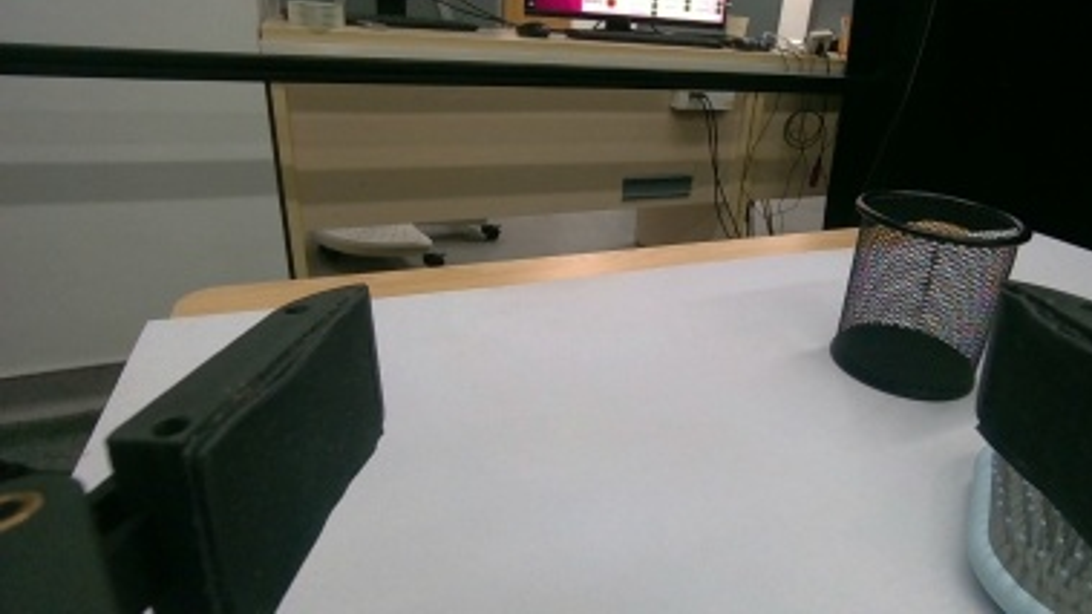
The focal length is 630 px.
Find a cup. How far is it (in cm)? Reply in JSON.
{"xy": [940, 243], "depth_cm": 31.4}
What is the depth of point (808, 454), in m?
0.298
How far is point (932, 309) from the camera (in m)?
0.330
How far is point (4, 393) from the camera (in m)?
1.216
